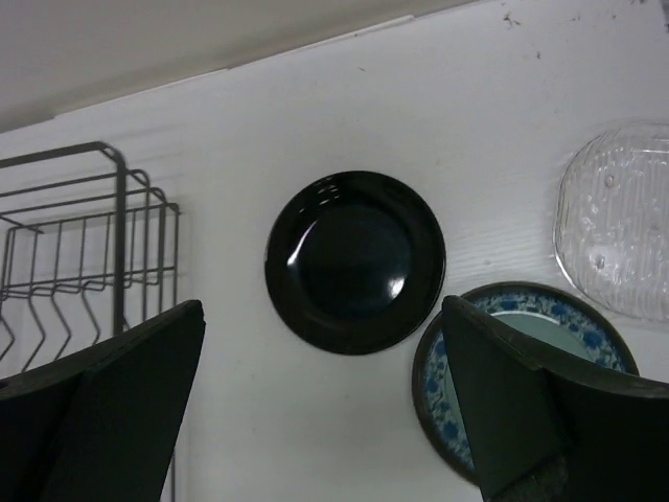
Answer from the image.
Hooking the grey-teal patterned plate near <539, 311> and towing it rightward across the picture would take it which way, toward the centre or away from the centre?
away from the centre
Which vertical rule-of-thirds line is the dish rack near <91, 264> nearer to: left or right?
left
